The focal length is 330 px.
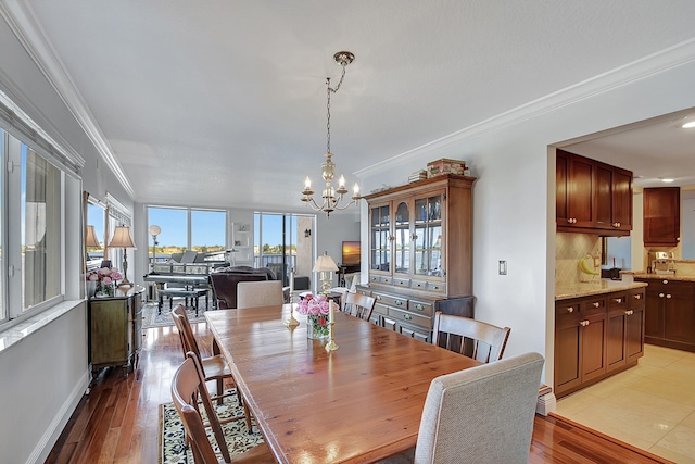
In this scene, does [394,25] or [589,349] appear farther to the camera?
[589,349]

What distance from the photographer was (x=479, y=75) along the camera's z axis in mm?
2248

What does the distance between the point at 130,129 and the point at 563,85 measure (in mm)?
3790

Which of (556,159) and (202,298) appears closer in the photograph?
(556,159)

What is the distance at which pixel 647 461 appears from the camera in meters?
2.07

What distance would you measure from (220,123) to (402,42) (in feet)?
6.35

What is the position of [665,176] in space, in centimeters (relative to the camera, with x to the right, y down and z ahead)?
(414, -72, 436)

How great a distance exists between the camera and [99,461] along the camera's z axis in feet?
6.75

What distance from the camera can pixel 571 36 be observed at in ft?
5.93

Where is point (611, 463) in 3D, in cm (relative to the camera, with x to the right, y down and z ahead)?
(162, 142, 205)

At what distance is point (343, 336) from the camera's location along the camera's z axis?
2078 mm

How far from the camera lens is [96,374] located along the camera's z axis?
11.1 ft

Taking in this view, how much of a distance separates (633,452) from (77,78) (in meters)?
4.46

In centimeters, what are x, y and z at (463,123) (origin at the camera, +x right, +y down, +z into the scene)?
(108, -102, 313)

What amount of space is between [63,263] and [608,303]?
496cm

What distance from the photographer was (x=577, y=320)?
9.52 feet

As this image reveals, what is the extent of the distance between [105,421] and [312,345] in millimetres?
1915

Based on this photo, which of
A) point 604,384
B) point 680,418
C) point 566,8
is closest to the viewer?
point 566,8

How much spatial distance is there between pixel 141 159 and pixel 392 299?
3695mm

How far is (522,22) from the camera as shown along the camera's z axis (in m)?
1.70

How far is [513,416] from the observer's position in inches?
39.4

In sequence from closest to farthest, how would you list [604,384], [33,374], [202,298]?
[33,374] → [604,384] → [202,298]

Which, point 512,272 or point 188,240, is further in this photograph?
point 188,240
